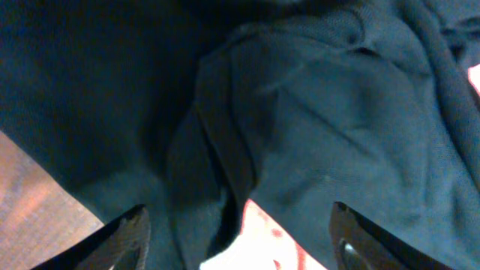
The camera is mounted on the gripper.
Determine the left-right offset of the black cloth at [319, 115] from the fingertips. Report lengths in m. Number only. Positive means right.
0.045
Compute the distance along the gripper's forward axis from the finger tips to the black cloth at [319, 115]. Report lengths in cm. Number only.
5.6
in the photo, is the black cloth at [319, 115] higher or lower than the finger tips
higher
